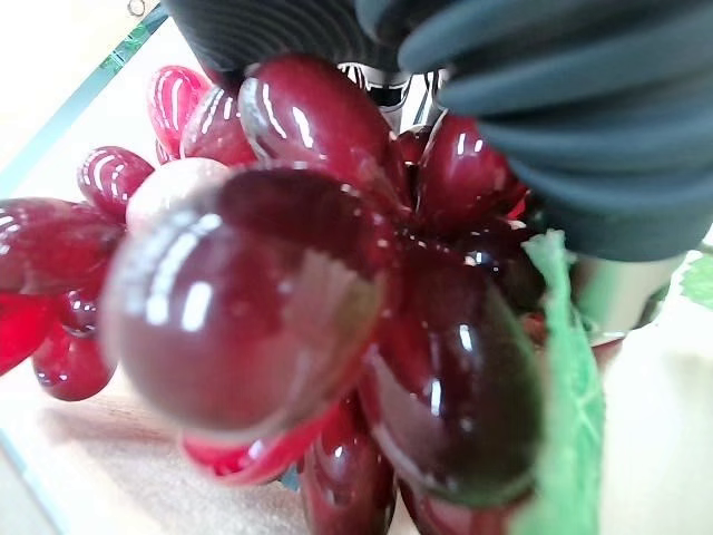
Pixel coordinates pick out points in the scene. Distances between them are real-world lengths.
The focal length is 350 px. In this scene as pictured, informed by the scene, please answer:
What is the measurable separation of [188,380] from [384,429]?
0.107 feet

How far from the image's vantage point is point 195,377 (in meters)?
0.048

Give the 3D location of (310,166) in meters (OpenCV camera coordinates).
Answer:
(-0.010, -0.022, 0.065)

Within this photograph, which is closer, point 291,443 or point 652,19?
point 652,19

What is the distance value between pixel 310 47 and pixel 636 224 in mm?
64

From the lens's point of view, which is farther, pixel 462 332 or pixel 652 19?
pixel 462 332

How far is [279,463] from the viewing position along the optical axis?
2.75 inches

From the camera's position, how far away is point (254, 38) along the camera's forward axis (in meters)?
0.067

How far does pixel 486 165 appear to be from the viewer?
0.065 meters

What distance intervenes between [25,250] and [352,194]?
68 millimetres

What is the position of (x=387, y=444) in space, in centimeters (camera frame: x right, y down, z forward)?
(0.4, 2.8, 6.1)

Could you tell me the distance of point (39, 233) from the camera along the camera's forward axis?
0.236 feet

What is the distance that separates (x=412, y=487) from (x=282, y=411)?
0.029m

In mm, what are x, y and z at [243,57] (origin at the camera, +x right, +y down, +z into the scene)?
(-24, -47, 72)

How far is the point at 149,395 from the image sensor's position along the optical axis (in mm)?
50

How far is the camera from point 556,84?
41mm

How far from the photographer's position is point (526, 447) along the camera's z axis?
5.7 centimetres

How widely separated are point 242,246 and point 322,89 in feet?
0.122

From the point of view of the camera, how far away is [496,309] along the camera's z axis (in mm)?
57

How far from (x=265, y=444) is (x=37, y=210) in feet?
0.224
